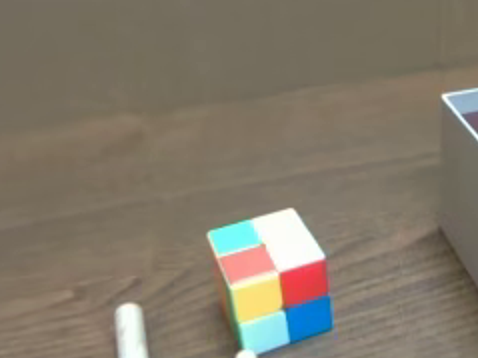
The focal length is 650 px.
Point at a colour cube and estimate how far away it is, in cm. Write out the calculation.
Position in the image: (269, 257)
Edge pixels: (257, 219), (291, 343)
Size in the image = √((291 − 257)² + (343 − 219)²) = 129 px
Real size ≈ 6.7 cm
Depth = focal length × real size / size in the image = 650 × 6.7 / 129 = 33.8 cm
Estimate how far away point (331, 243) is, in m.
0.413
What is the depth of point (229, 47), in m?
0.583
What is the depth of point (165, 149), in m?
0.537
